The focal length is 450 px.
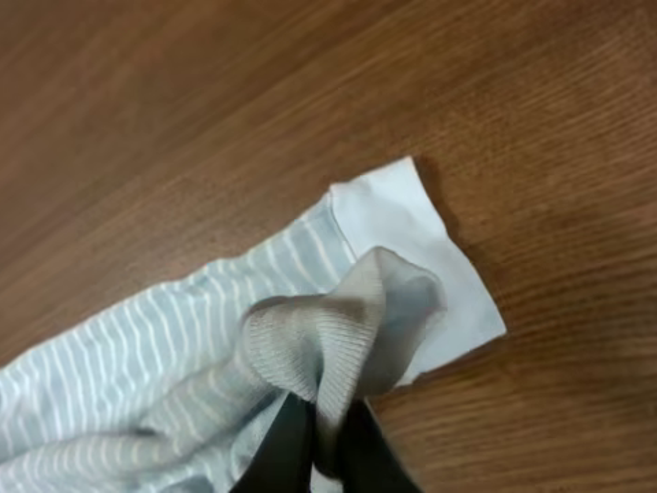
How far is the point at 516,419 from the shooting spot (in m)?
0.143

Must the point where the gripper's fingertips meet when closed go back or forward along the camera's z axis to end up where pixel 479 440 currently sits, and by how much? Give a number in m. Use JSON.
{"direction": "forward", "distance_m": 0.053}

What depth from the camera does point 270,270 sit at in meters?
0.183

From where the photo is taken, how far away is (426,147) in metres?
0.162

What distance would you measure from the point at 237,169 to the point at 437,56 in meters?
0.096

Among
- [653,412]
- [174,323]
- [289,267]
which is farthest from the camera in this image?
[174,323]

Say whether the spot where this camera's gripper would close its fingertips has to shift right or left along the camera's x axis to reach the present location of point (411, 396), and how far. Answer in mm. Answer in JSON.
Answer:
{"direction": "right", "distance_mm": 29}

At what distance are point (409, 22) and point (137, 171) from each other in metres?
0.151

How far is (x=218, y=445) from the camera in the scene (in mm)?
184

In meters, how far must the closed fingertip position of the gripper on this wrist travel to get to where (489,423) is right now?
0.078

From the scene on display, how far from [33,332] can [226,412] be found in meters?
0.156

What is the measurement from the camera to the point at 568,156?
0.141 meters

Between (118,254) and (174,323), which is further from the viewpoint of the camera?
(118,254)

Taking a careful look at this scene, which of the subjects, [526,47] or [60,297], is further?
[60,297]

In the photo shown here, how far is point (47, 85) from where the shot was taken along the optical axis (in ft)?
0.886

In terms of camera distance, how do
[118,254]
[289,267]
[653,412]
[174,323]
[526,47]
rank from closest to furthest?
[653,412]
[526,47]
[289,267]
[174,323]
[118,254]

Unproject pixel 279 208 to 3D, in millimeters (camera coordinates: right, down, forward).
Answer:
(-20, -16, 189)

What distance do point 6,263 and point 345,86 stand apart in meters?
0.242

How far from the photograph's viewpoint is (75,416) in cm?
22.7

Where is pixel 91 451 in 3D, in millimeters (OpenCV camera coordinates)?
(-113, 97, 211)

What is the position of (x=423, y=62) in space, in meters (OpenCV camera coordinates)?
(0.036, -0.069, 0.165)

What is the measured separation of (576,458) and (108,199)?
0.238 meters

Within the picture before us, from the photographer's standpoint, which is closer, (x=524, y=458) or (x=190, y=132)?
(x=524, y=458)

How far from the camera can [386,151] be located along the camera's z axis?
0.555 feet

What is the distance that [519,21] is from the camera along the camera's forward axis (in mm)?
151

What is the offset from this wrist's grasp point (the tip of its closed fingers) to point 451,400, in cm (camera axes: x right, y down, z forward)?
(4.1, 1.9, 5.8)

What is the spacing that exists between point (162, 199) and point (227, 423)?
0.112 metres
